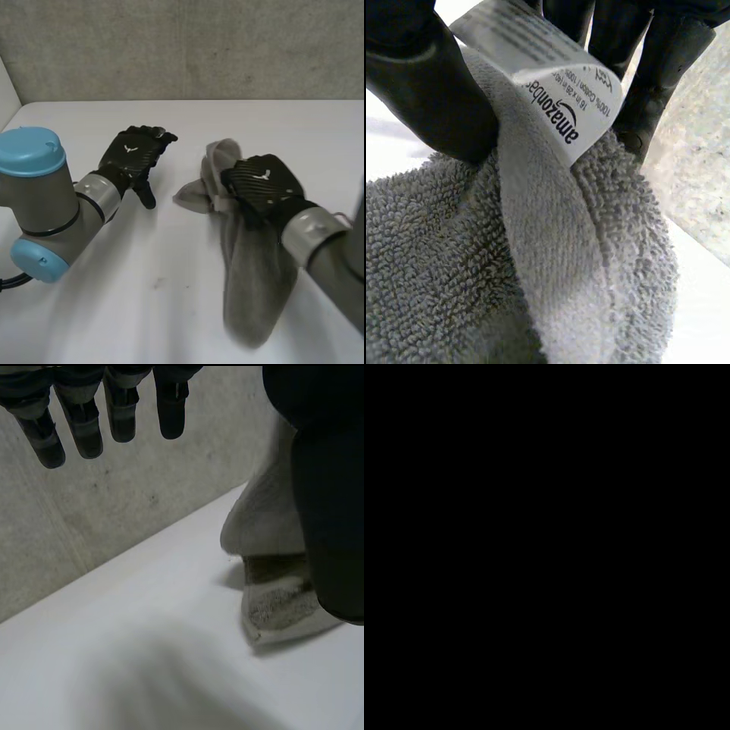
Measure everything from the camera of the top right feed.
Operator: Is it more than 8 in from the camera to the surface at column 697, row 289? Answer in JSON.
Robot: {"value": true}
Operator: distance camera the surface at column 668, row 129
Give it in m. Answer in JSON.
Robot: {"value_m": 0.658}
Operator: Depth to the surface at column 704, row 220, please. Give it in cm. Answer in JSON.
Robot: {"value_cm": 63.3}
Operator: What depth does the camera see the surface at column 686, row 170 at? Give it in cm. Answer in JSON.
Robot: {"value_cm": 64.5}
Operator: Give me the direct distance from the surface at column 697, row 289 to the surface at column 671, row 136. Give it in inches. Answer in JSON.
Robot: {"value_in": 12.7}
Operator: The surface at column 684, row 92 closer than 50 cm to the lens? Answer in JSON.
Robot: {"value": false}
